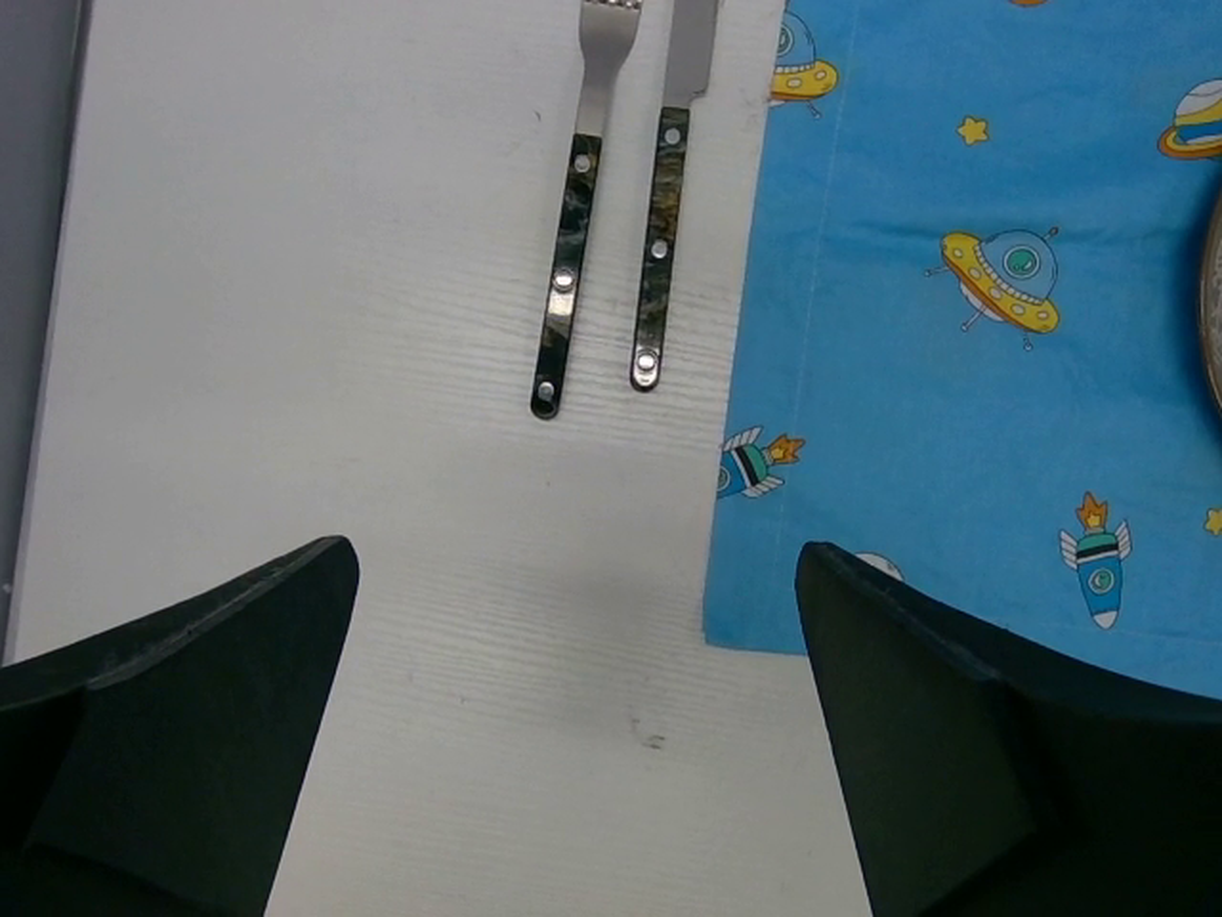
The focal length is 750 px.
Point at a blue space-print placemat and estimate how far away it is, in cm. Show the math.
Pixel: (969, 402)
Opposite edges: (737, 347), (1198, 347)
Apparent size = 1198 - 737 = 461 px
True size ≈ 18.8 cm
Distance = focal length × true size / apparent size = 750 × 18.8 / 461 = 30.6 cm
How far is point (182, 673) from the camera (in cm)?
8.9
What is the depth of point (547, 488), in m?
0.316
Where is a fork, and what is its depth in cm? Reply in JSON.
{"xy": [600, 52], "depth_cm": 30.6}
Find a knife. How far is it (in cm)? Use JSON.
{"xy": [663, 228], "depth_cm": 30.4}
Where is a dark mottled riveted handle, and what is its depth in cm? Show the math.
Pixel: (583, 157)
Opposite edges: (543, 417), (588, 136)
Apparent size = √((588 - 543)² + (417 - 136)²) = 285 px
True size ≈ 11.5 cm
Distance = focal length × true size / apparent size = 750 × 11.5 / 285 = 30.3 cm
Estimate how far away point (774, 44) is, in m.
0.305
